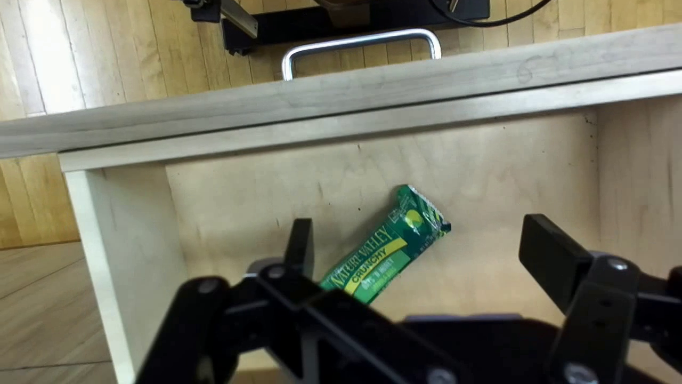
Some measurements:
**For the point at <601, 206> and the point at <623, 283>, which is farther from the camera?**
the point at <601, 206>

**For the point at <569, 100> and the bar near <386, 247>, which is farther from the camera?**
the bar near <386, 247>

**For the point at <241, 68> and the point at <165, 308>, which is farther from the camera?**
the point at <241, 68>

